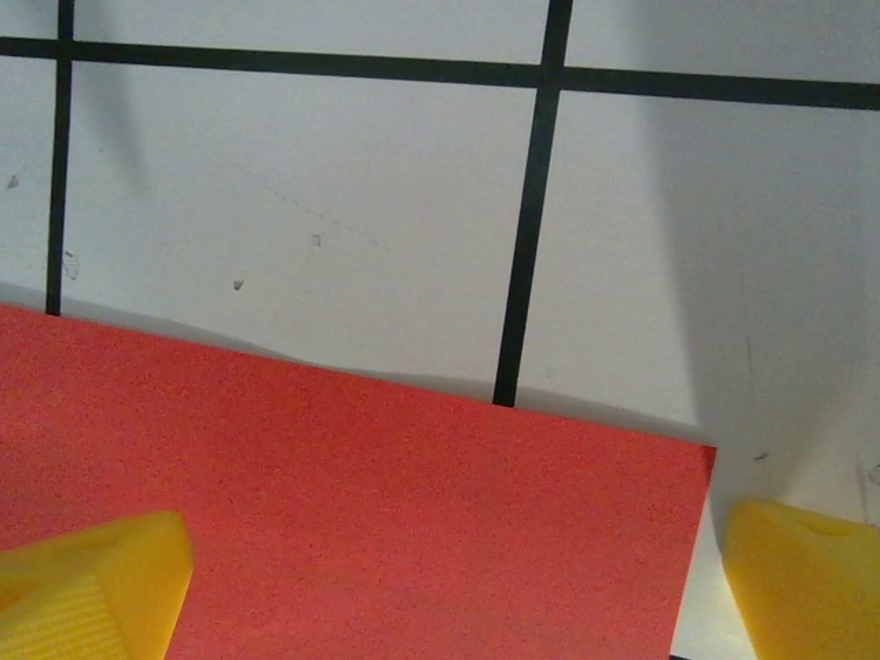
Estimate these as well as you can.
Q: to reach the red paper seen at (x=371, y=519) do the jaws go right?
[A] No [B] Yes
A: A
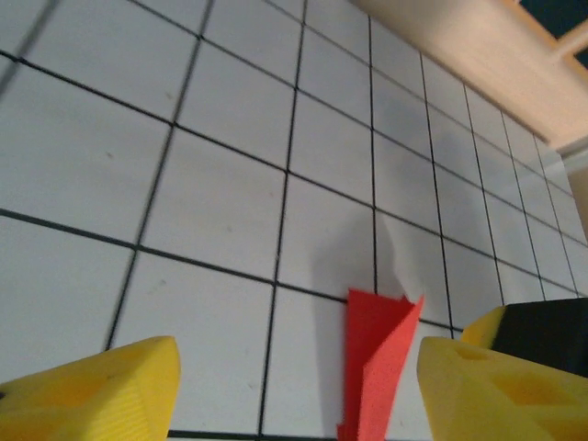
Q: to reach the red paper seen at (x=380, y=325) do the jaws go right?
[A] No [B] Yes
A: B
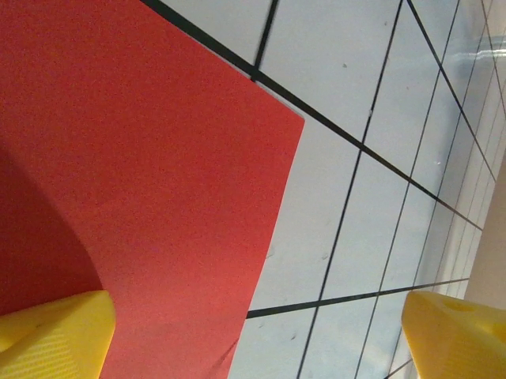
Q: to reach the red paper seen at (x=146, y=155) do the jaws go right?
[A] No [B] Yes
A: A
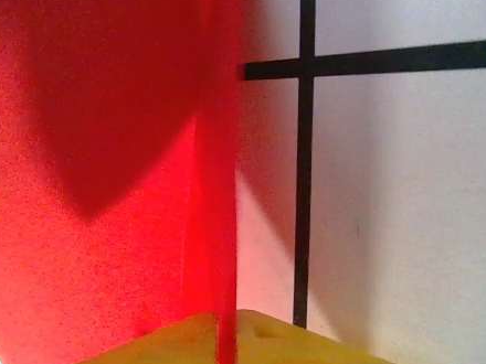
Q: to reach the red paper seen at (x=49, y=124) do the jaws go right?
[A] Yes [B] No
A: B
